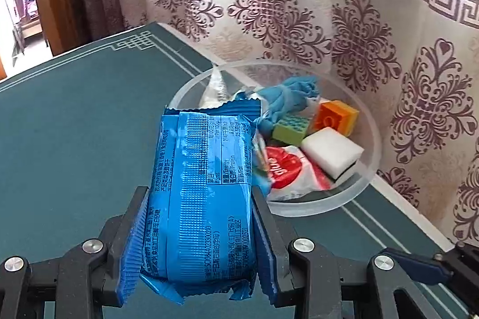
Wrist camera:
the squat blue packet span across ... 4.1 centimetres.
